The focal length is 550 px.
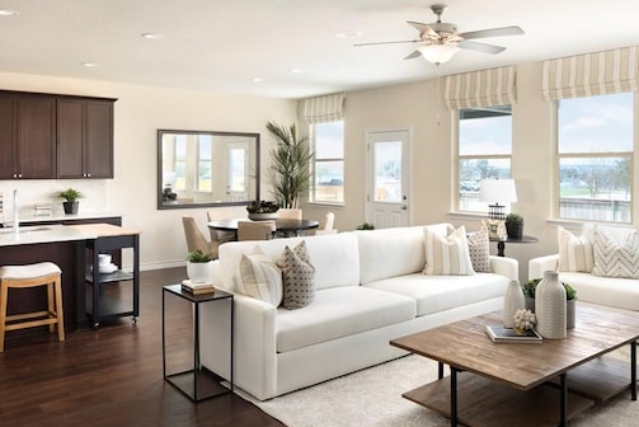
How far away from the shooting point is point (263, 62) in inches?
242

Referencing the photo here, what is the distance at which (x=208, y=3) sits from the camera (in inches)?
155

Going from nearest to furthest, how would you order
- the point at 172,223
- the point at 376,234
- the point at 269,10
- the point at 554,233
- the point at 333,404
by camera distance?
1. the point at 333,404
2. the point at 269,10
3. the point at 376,234
4. the point at 554,233
5. the point at 172,223

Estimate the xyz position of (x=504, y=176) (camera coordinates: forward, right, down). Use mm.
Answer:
(6666, 2224, -449)

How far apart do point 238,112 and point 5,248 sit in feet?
15.8

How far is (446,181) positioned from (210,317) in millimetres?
4344

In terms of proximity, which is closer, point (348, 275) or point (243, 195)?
point (348, 275)

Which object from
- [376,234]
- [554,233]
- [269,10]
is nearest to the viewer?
[269,10]

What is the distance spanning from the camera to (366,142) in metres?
8.29

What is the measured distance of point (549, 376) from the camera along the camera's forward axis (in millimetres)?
2644

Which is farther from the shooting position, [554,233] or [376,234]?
[554,233]

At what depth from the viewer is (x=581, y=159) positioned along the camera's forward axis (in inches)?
236

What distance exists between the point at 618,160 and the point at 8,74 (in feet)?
23.2

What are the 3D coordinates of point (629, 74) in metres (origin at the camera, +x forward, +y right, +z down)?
(5.43, 3.03, -1.36)

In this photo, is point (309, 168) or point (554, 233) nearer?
point (554, 233)

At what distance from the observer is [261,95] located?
29.2 ft

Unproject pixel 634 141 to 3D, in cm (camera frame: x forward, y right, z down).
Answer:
(553, 313, -71)

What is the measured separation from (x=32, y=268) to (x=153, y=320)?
1.22 m

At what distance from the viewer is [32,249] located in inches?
187

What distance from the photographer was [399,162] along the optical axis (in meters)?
7.85

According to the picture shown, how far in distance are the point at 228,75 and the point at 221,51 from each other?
140cm

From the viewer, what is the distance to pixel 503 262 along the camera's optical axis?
518 cm

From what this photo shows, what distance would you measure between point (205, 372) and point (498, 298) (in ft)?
8.74
